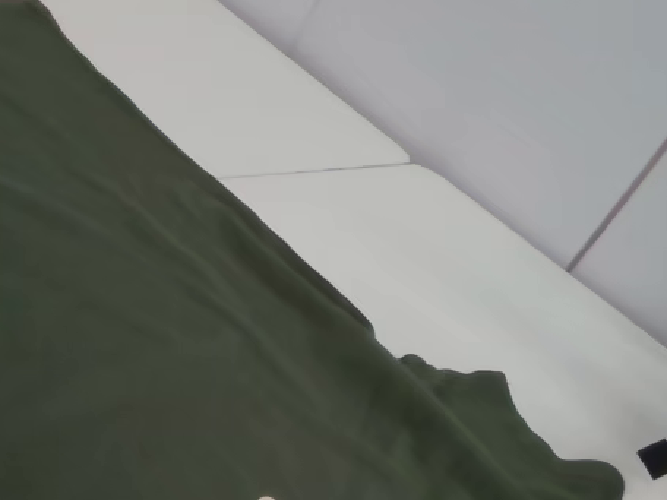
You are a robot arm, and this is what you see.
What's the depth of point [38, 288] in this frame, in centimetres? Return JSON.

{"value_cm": 41.3}

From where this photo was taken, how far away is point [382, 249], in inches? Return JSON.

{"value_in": 26.0}

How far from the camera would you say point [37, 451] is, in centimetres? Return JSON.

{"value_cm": 33.6}

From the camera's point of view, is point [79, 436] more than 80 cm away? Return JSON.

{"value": false}

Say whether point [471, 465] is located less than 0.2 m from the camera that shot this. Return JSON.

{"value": false}

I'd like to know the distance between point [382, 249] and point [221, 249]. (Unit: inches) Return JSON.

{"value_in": 6.6}

